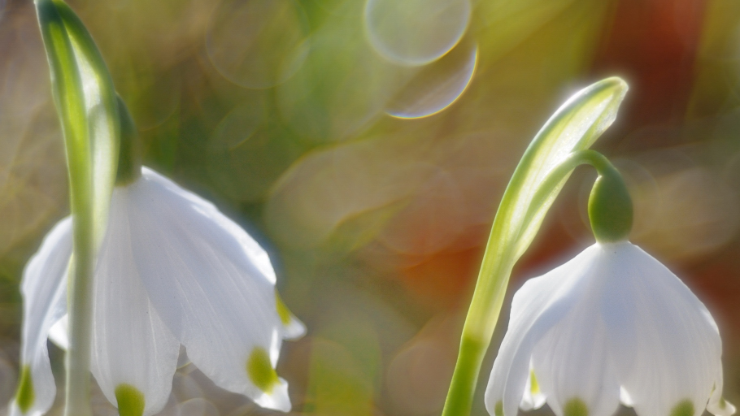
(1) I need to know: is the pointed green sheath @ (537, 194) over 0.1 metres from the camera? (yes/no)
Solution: No
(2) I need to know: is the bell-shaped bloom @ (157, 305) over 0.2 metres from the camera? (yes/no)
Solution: No
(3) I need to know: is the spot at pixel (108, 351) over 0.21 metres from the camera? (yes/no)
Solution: No
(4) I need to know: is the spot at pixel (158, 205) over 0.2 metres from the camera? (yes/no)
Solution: No
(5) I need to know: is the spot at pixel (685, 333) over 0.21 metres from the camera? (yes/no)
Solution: No
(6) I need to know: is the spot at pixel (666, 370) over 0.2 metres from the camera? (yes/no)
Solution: No
